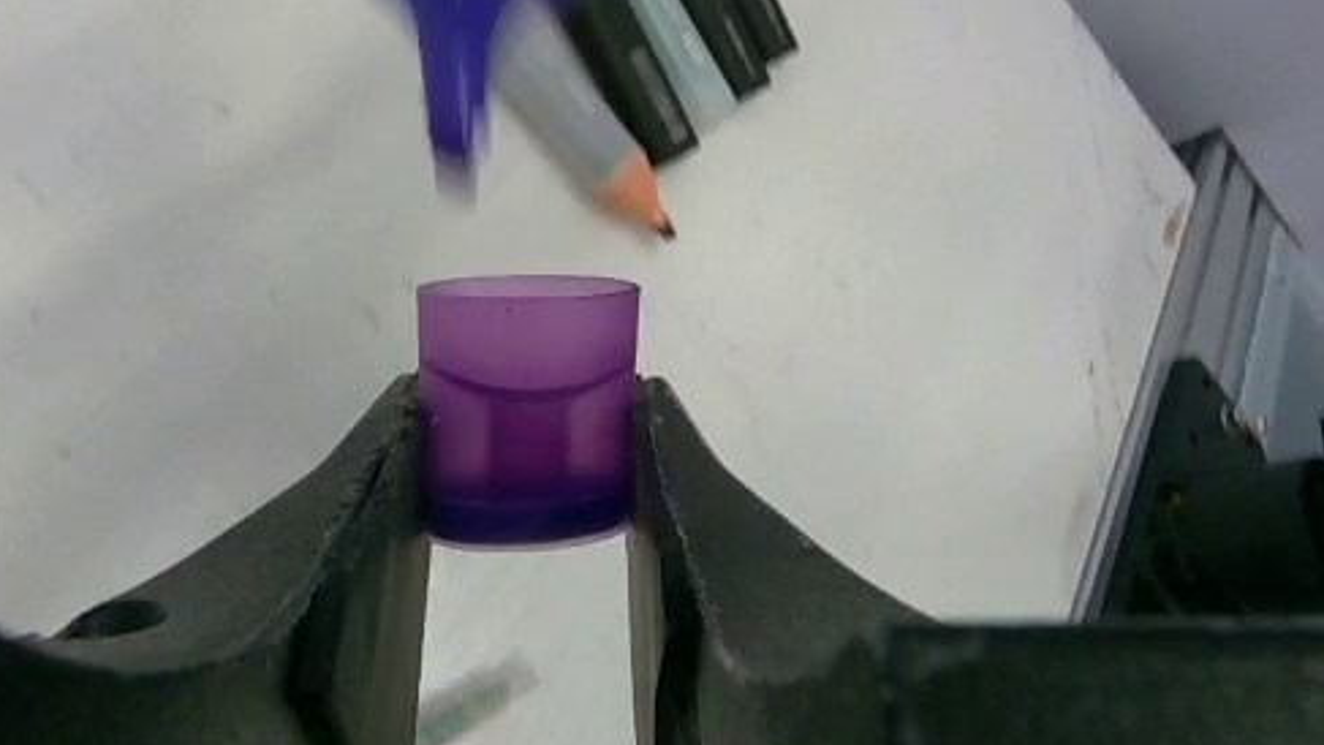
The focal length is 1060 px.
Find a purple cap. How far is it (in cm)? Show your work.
Pixel: (523, 403)
Opposite edges: (420, 411), (634, 411)
Size in pixels = 634 − 420 = 214 px
Physical size ≈ 2.6 cm
Depth = focal length × physical size ÷ size in pixels = 1060 × 2.6 ÷ 214 = 12.9 cm
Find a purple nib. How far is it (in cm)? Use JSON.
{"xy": [452, 74], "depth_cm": 12.5}
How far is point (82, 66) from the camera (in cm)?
25.6
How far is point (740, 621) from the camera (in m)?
0.071
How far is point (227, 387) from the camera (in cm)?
25.0
